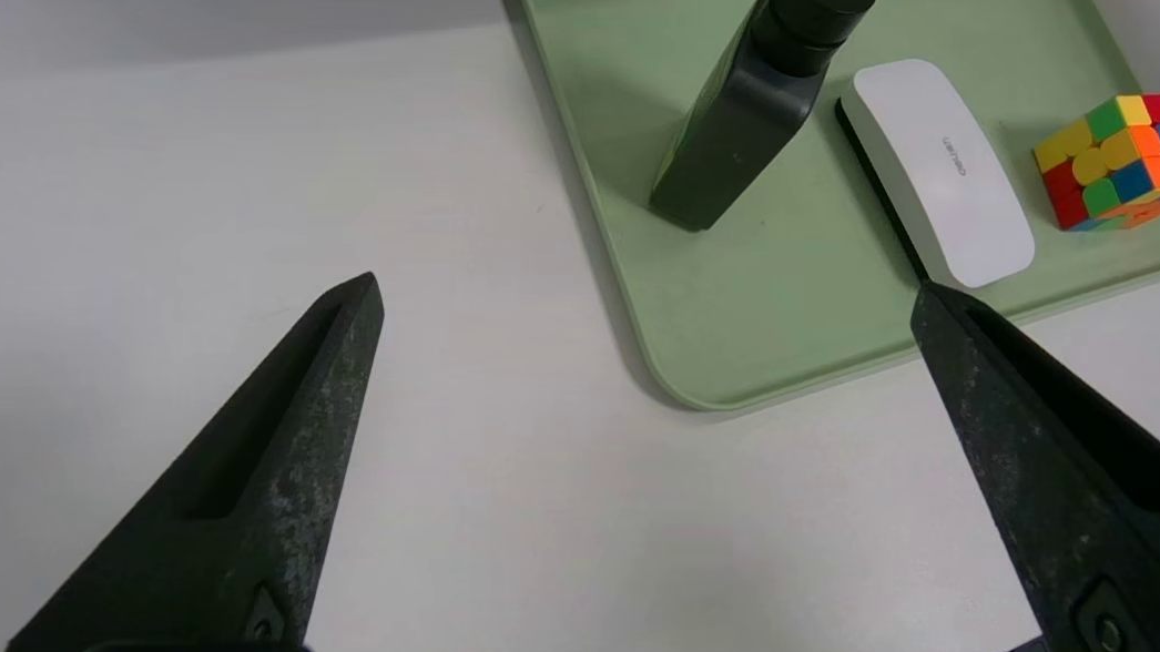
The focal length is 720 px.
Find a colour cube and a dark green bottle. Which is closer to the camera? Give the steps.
Colour cube: at (1130, 162), depth ≈ 36.9 cm
Dark green bottle: at (755, 101), depth ≈ 26.1 cm
Comparison: 26.1 < 36.9
Answer: dark green bottle
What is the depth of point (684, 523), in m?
0.31
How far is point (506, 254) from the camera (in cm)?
32.9
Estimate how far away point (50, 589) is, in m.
0.25
